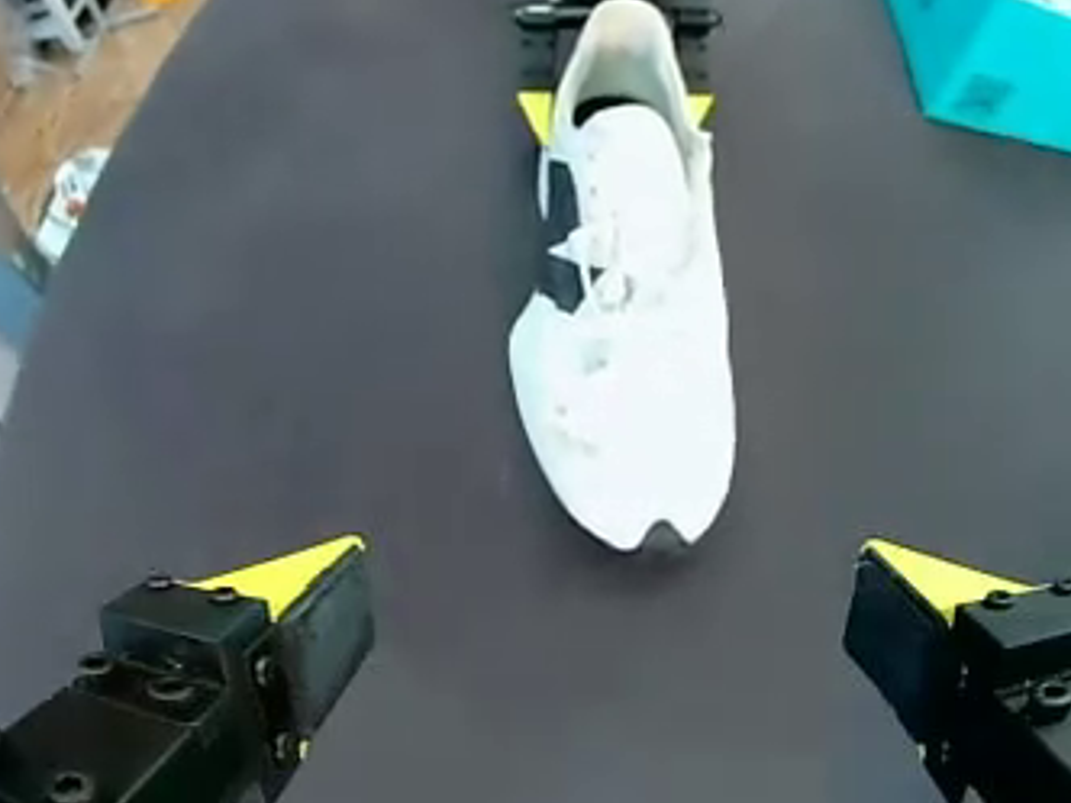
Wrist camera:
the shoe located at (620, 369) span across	91 millimeters
